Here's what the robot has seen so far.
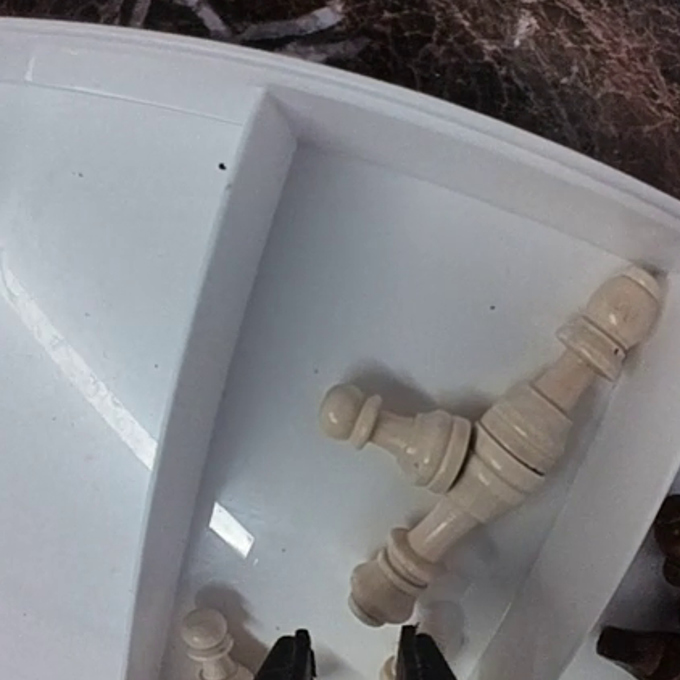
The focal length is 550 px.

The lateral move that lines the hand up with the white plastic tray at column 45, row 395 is 7 centimetres left.
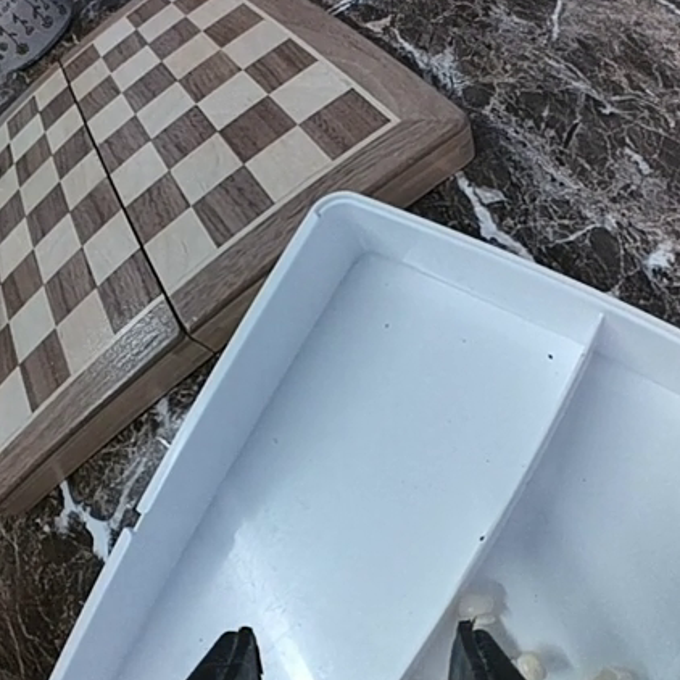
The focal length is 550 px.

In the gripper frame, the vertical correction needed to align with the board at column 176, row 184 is 7 centimetres up.
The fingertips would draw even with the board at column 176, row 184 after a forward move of 19 centimetres.
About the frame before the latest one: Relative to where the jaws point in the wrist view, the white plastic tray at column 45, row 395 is 3 centimetres up.
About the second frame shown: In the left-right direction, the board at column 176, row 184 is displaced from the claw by 8 centimetres left.
